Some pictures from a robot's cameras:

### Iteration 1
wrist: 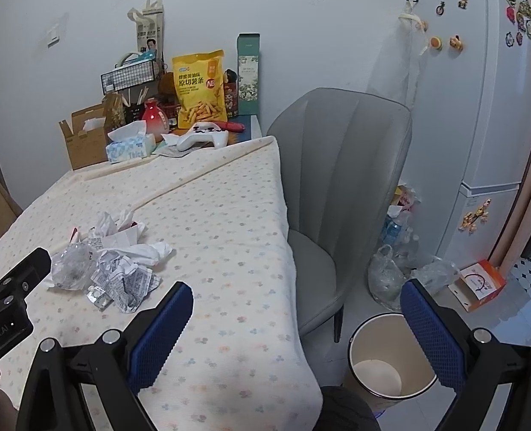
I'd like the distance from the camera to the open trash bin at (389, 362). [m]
0.657m
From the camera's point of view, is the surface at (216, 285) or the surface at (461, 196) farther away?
The surface at (461, 196)
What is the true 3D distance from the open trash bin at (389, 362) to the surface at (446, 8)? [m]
1.332m
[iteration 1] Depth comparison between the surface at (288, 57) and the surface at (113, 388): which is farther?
The surface at (288, 57)
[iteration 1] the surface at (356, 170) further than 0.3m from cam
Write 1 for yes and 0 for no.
1

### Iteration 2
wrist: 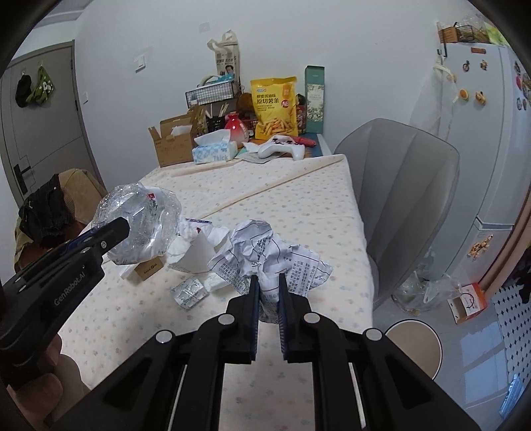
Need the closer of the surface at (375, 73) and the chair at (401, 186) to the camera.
The chair at (401, 186)
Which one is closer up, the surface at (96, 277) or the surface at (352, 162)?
The surface at (96, 277)
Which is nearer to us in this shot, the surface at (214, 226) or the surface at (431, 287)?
The surface at (214, 226)
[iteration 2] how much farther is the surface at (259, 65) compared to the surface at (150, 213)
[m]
0.636m
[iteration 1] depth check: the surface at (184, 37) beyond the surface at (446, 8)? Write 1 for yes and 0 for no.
1

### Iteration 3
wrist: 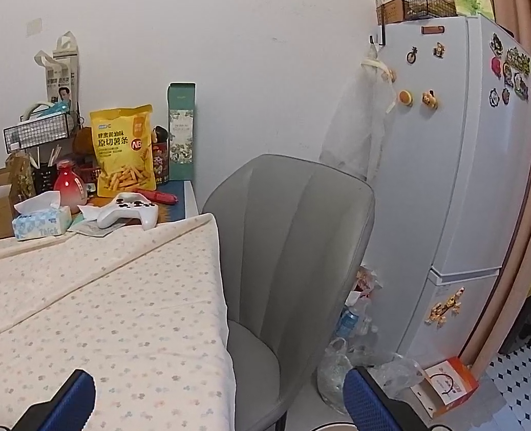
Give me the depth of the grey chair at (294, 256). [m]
0.718m
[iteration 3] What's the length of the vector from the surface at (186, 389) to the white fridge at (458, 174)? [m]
0.932m
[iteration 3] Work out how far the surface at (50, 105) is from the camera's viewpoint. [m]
0.866m
